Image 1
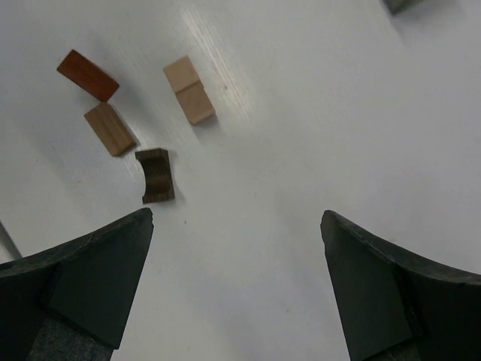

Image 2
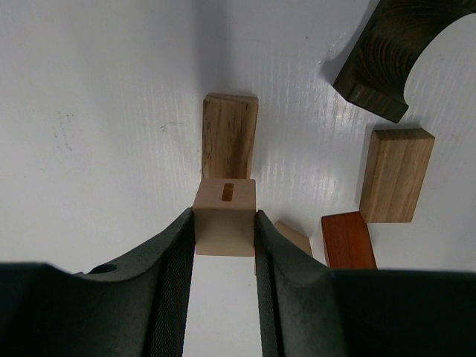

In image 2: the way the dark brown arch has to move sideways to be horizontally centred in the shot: left.
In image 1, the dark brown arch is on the left.
